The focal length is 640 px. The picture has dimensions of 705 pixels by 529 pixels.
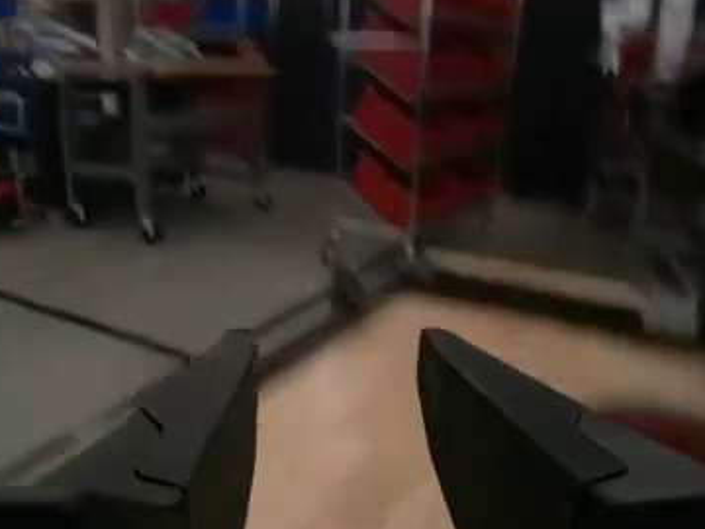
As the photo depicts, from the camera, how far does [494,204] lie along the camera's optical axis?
3763mm

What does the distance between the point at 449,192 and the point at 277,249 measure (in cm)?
94.0

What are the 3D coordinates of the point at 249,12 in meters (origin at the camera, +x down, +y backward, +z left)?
(-1.895, -4.666, 0.778)

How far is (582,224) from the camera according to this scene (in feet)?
12.642

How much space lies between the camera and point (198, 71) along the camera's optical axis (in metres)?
3.669

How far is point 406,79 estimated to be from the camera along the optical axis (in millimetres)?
2895

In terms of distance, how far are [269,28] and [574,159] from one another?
2407mm

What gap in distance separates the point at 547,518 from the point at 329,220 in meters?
3.917

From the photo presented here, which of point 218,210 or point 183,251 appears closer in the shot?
point 183,251

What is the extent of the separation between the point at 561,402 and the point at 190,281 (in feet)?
9.433

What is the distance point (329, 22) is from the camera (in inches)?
177.75

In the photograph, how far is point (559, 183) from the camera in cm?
380.7

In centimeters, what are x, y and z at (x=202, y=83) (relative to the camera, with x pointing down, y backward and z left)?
(-110.9, -378.0, 91.9)

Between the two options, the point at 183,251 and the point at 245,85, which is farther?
the point at 245,85

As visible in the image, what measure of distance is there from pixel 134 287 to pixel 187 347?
68.7 centimetres

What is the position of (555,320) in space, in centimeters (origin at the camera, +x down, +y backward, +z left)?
(6.6, -78.4, -23.8)

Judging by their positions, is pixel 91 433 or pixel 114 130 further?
pixel 114 130

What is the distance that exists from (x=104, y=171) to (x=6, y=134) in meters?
0.666

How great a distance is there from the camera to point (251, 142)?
13.663ft

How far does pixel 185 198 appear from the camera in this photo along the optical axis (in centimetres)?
431.1

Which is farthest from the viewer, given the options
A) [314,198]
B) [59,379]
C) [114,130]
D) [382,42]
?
[314,198]

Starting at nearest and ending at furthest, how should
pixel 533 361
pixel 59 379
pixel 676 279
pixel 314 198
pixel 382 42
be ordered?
pixel 533 361
pixel 676 279
pixel 59 379
pixel 382 42
pixel 314 198

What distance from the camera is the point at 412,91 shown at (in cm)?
288.7
